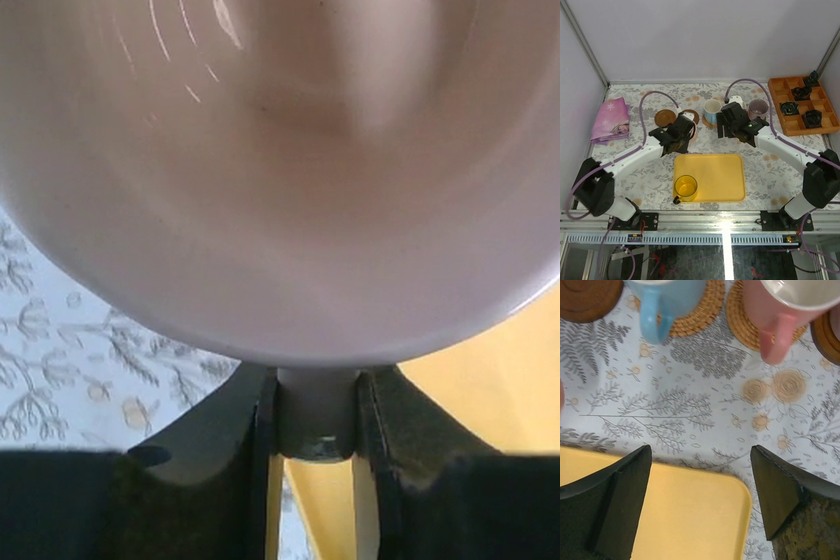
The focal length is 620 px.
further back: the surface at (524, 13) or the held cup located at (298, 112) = held cup located at (298, 112)
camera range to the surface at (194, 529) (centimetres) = 5.0
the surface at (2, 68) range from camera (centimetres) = 8.8
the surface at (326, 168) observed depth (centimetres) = 12.8
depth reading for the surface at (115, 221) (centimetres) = 9.4
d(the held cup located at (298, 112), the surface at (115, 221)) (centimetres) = 6.2
